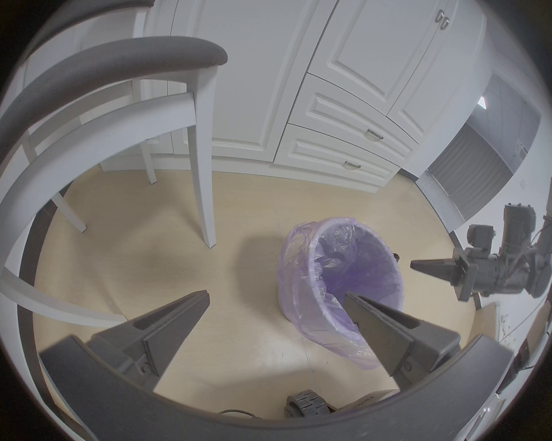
Along the camera's viewing axis, the surface at x=291, y=277 is 217 mm out.
Looking at the surface at x=170, y=249 and the surface at x=304, y=152, what sits nearer the lens is the surface at x=170, y=249.
The depth of the surface at x=266, y=338 is 321 mm.
The distance of the surface at x=358, y=145 from the surface at x=304, y=152 is about 259 mm.
The range from the camera to the surface at x=386, y=280 is 263 mm.
The surface at x=185, y=192 is at a depth of 503 mm.
The z-distance from the camera to the surface at x=358, y=145 is 575 mm.
